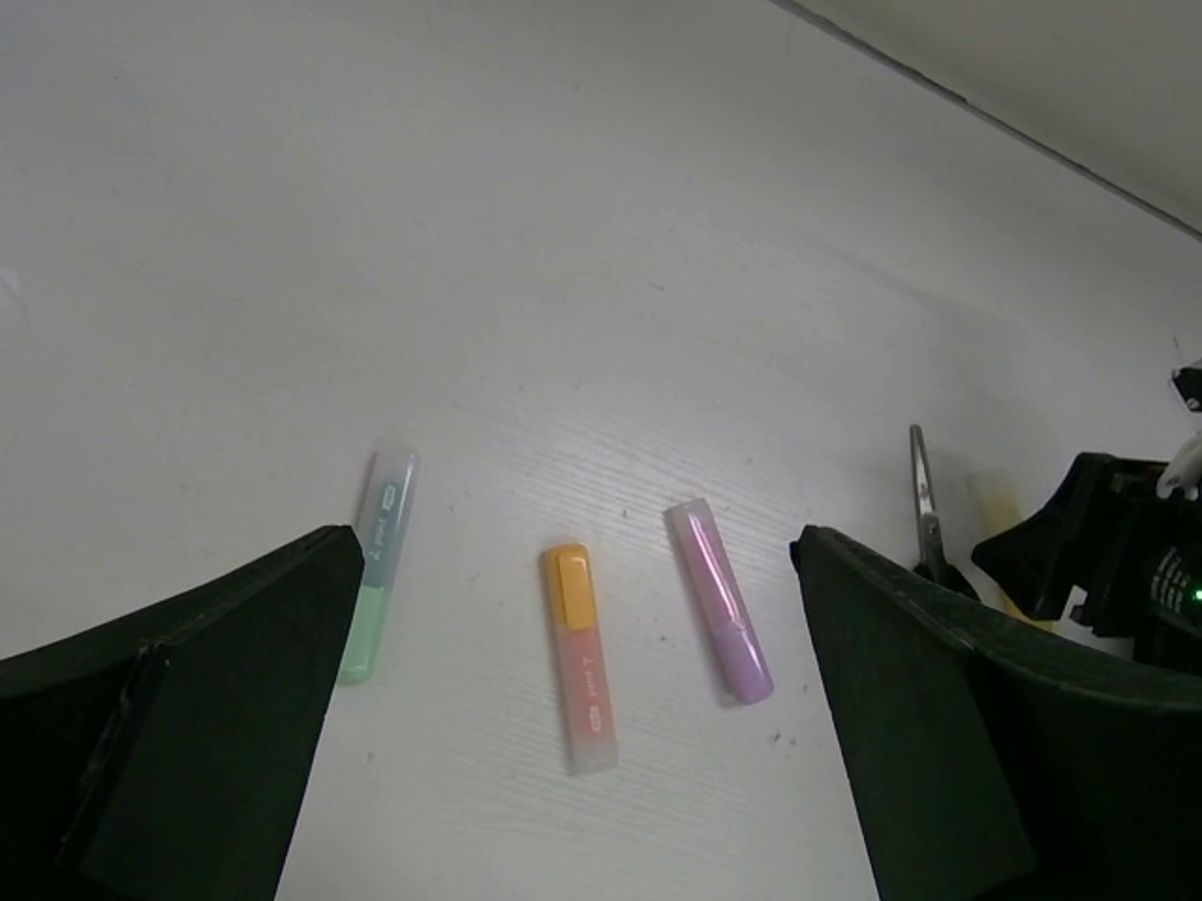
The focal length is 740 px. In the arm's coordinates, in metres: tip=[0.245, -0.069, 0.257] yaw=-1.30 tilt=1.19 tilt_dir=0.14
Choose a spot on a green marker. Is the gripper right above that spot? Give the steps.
Green marker: pixel (378, 564)
Spot straight below the gripper: (452, 623)
Error right in the picture ~ -0.039 m
Error up in the picture ~ 0.027 m
Picture right, in the arm's axes = (cos(yaw), sin(yaw)) = (cos(-1.30), sin(-1.30)) = (0.267, -0.964)
Picture up, in the arm's axes = (-sin(yaw), cos(yaw)) = (0.964, 0.267)
Move = error right * picture right + error up * picture up = -0.039 * (0.267, -0.964) + 0.027 * (0.964, 0.267) = (0.016, 0.045) m
Target = tip + move = (0.245, -0.069) + (0.016, 0.045) = (0.261, -0.024) m
Distance to move = sqrt(0.016**2 + 0.045**2) = 0.048 m
Lined up (within 0.02 m)? 0.048 >= 0.02, so no
